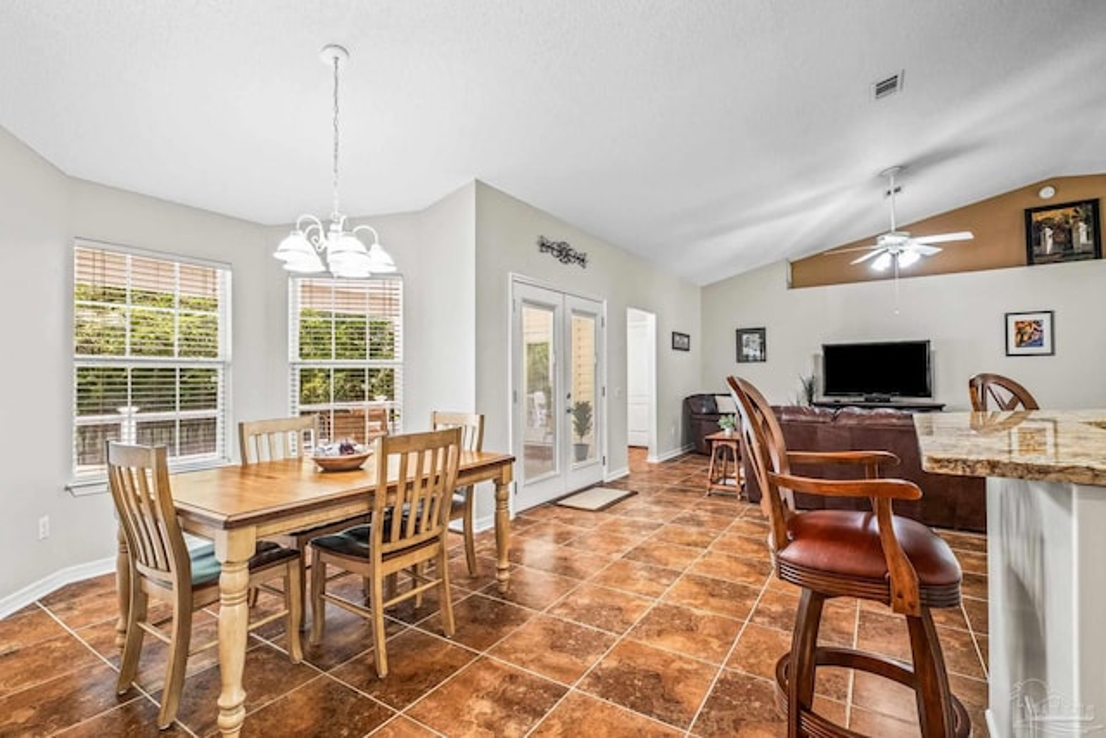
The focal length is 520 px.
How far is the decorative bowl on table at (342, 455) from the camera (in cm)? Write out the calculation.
Edge pixels: (311, 459), (372, 454)
Physical size ≈ 29.3 cm
Size in the image = sqrt((372 - 311)^2 + (459 - 454)^2) = 61 px
Depth = focal length * physical size / size in the image = 520 * 29.3 / 61 = 249.8 cm
